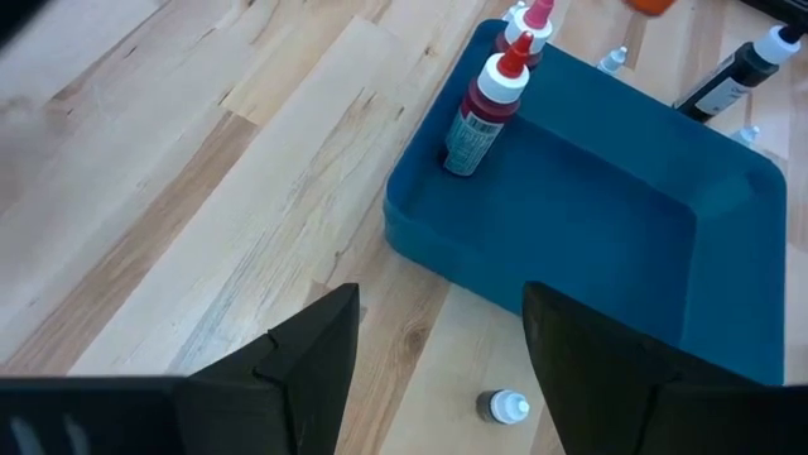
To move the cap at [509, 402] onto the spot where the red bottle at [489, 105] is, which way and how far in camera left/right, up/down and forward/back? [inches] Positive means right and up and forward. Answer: (-0.2, 6.8, 1.1)
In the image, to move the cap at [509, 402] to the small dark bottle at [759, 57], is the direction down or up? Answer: up
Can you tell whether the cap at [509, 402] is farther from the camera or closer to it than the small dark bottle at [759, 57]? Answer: closer
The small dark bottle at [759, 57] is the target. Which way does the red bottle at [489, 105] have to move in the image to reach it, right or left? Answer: right
